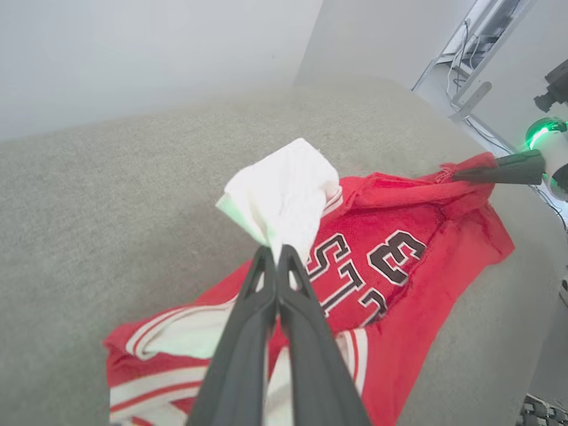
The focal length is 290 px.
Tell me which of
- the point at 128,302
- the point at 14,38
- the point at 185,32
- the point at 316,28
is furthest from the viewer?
the point at 316,28

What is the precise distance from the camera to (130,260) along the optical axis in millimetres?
228

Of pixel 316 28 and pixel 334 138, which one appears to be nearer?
pixel 334 138

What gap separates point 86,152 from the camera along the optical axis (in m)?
0.29

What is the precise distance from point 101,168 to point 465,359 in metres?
0.40

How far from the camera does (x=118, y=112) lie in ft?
1.47

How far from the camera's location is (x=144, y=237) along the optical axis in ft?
0.80

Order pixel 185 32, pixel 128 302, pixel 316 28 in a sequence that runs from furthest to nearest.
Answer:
1. pixel 316 28
2. pixel 185 32
3. pixel 128 302

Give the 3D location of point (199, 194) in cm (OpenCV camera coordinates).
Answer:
(-8.5, -1.9, 28.9)

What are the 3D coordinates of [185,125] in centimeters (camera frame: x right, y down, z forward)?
(-12.2, -10.9, 35.0)

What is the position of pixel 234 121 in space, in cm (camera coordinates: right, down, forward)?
(-6.8, -12.4, 38.4)

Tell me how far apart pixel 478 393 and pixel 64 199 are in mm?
408

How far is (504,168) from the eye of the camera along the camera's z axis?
0.33 metres

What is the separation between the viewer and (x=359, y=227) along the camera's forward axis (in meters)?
0.32

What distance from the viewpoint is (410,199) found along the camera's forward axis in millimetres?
346

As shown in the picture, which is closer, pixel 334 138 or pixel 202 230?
pixel 202 230

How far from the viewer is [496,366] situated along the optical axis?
11.15 inches

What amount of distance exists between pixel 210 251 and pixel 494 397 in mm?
292

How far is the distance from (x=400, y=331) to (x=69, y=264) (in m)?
0.27

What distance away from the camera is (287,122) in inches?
16.60

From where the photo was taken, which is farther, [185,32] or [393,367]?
[185,32]

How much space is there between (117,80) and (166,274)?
0.34 metres

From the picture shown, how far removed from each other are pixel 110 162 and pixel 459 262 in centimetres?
39.6
